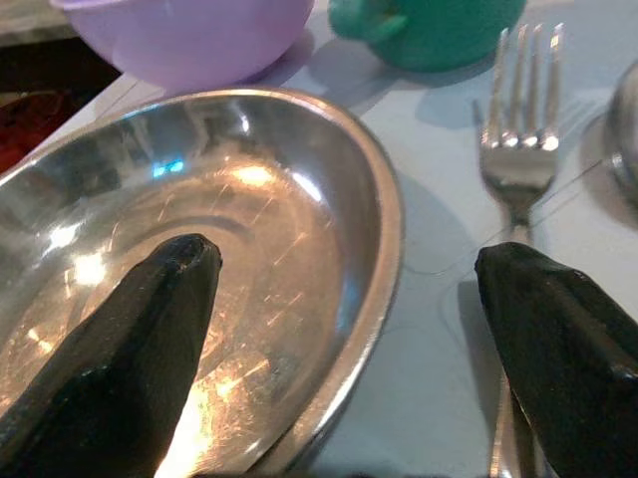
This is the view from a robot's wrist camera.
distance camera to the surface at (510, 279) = 0.085m
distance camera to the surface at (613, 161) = 0.124m
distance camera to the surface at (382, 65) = 0.198m
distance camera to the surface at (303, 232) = 0.138m
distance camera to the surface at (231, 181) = 0.163m
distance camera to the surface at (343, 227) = 0.128m
